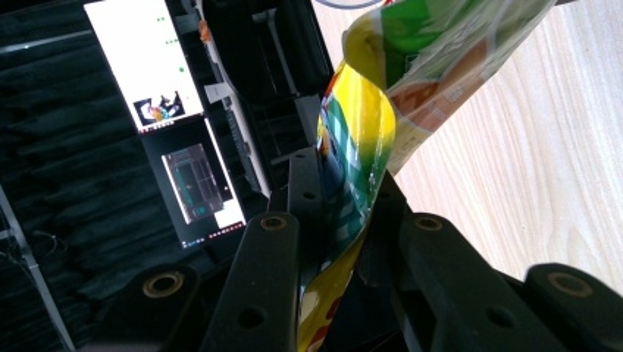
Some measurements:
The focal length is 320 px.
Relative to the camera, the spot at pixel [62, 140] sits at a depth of 194 cm.
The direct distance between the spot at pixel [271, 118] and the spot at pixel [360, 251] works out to 196 cm.
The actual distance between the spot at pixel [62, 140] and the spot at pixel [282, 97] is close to 158 cm.
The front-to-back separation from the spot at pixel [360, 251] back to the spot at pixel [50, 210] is 186 cm.
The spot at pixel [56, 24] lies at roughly 191 cm from the camera.
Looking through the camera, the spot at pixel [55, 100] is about 193 cm away.
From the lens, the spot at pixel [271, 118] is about 199 cm away.
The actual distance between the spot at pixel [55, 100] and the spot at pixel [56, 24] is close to 46 cm.
